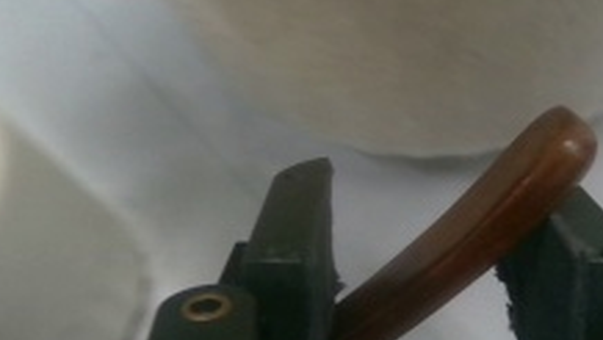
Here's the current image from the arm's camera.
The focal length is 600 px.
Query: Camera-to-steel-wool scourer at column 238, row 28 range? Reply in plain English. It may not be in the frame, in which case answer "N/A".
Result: N/A
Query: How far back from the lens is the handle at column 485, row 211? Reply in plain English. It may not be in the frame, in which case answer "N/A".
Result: It's 8.5 cm away.
